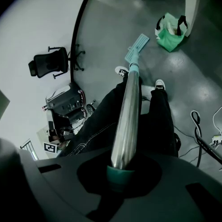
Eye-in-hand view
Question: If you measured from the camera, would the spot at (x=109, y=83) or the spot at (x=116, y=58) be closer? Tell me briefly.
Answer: Pretty sure it's the spot at (x=116, y=58).

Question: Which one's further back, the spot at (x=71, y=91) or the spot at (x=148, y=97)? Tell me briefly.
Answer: the spot at (x=71, y=91)

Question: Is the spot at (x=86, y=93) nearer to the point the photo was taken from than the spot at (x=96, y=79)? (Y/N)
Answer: N

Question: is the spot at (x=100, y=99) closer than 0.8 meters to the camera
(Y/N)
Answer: N

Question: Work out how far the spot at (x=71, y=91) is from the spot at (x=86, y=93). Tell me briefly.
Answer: I'd say 0.5 meters.

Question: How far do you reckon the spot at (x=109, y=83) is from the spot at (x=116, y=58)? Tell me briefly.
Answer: approx 0.4 meters

